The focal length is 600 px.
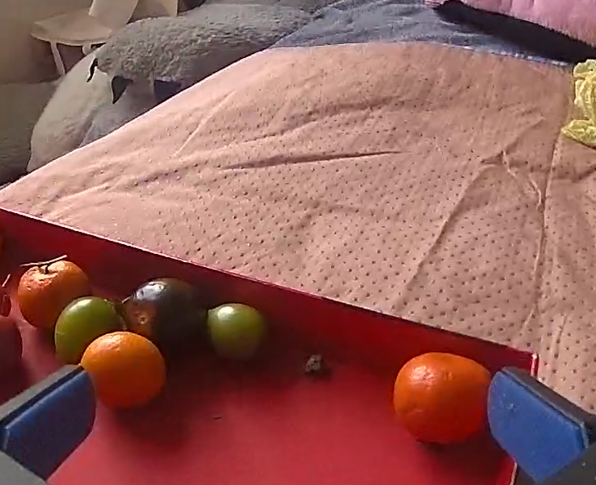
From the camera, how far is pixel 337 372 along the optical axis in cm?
27.5

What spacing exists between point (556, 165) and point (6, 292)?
0.37m

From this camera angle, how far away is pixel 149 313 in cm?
26.8

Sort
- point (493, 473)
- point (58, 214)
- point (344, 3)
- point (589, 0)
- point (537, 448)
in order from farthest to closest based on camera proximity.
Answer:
point (344, 3)
point (589, 0)
point (58, 214)
point (493, 473)
point (537, 448)

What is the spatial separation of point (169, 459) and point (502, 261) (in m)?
0.20

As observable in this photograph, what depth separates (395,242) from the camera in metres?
0.35

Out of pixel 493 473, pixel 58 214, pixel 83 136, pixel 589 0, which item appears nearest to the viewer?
pixel 493 473

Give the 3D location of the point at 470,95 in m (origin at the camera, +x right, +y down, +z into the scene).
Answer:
(0.144, -0.122, 0.486)

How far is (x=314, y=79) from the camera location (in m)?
0.51

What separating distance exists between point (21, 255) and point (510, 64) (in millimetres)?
441

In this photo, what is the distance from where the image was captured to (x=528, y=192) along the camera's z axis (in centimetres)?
37.8

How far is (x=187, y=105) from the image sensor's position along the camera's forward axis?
49.8 centimetres

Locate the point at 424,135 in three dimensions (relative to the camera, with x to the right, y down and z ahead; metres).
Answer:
(0.094, -0.079, 0.441)

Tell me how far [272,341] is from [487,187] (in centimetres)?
18.4

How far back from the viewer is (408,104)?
18.80 inches

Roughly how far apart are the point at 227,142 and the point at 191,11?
102.6 cm

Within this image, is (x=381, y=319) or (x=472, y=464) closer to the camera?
(x=472, y=464)

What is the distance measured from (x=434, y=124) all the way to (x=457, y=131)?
0.02 meters

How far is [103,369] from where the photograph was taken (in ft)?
0.80

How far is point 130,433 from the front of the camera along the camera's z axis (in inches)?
9.85

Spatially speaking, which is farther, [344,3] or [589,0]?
[344,3]

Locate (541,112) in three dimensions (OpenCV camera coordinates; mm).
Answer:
(199, -105, 462)

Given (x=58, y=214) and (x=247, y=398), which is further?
(x=58, y=214)
